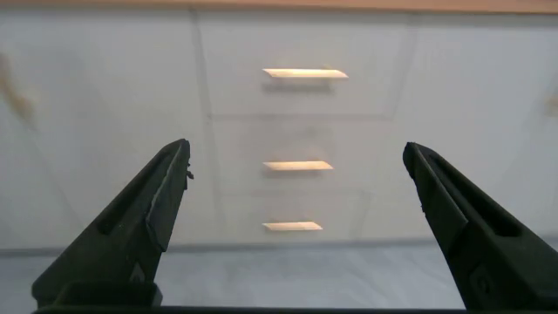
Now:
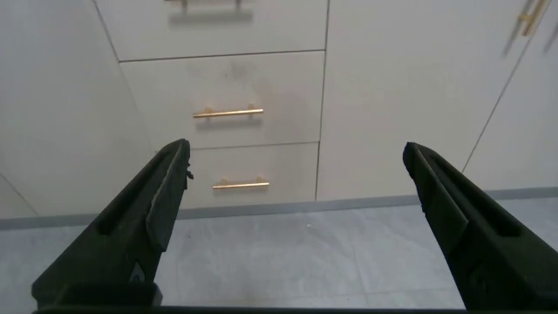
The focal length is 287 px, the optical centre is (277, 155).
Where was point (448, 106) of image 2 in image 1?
[481, 165]
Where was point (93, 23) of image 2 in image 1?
[200, 87]
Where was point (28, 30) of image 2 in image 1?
[141, 90]
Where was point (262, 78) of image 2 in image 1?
[333, 138]
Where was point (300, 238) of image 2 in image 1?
[340, 275]
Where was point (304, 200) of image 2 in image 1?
[342, 238]
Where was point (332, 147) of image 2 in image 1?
[377, 195]
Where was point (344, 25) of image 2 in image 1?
[411, 101]
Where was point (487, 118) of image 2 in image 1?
[511, 175]
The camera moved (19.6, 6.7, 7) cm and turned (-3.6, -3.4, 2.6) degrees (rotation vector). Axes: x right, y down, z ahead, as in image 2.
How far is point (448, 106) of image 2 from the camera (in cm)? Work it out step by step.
In image 1: (481, 165)
Lens distortion: small
Corrected for the turn = (481, 165) rotated by (3.6, 3.4, -2.6) degrees = (508, 137)
Parallax in x = 508 − 448 = 60 px
Pixels from centre = 508 − 277 = 231 px
Depth = (focal length × move right − pixels from centre × move ahead) ÷ parallax = (287 × 19.6 − 231 × 7) ÷ 60 = (5625.2 − 1617) ÷ 60 = 4008.2 ÷ 60 = 66.8 cm
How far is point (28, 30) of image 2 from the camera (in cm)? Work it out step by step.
In image 1: (141, 90)
Lens distortion: small
Corrected for the turn = (141, 90) rotated by (3.6, 3.4, -2.6) degrees = (156, 79)
Parallax in x = 156 − 28 = 128 px
Pixels from centre = 156 − 277 = -121 px
Depth = (focal length × move right − pixels from centre × move ahead) ÷ parallax = (287 × 19.6 − (-121) × 7) ÷ 128 = (5625.2 − (-847)) ÷ 128 = 6472.2 ÷ 128 = 50.6 cm
